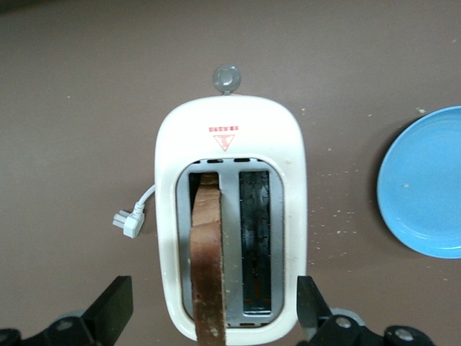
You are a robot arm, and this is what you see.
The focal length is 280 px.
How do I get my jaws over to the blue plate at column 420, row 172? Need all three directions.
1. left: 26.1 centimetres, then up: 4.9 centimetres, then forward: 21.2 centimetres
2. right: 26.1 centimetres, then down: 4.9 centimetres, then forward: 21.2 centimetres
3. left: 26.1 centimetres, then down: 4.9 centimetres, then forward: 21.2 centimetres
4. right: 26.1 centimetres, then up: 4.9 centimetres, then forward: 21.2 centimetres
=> 4.
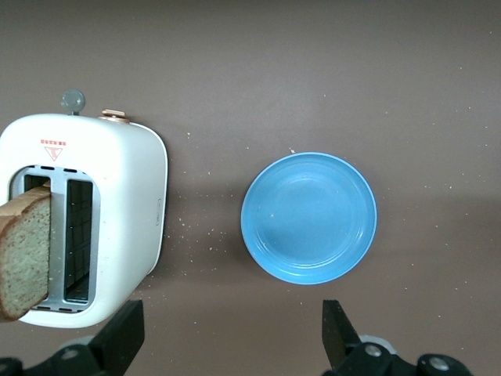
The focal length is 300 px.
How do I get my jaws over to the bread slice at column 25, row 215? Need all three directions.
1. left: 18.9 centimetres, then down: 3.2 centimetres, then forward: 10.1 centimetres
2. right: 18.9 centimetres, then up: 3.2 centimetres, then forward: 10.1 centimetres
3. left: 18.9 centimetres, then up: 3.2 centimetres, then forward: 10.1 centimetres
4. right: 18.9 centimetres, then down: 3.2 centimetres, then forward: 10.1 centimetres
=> 3.
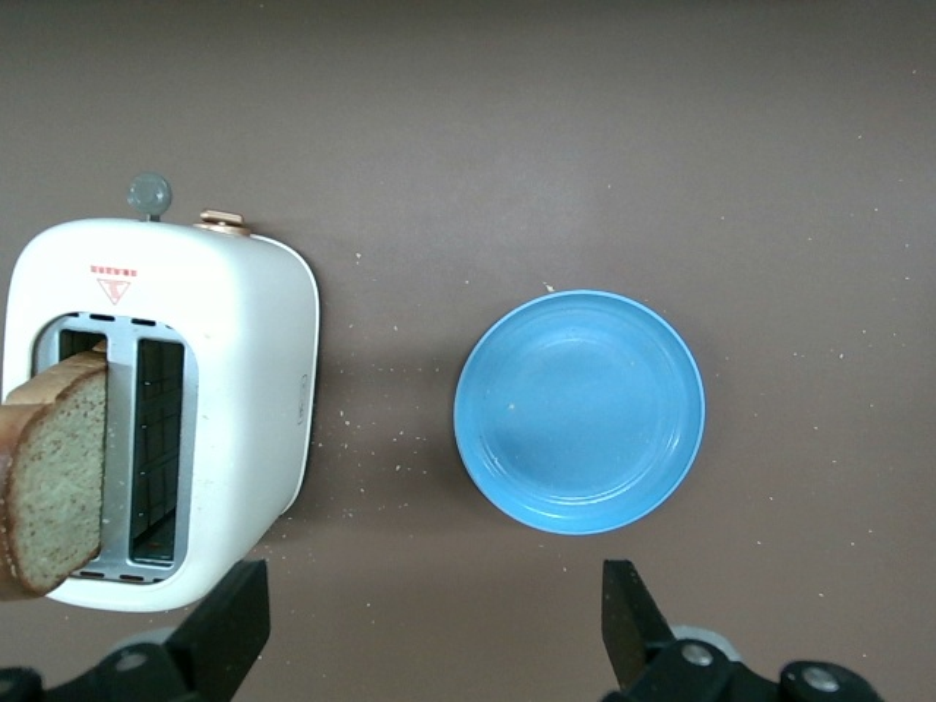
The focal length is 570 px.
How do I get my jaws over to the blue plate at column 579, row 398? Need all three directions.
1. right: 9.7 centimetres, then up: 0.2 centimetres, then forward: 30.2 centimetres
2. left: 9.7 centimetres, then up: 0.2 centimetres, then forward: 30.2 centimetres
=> 1.
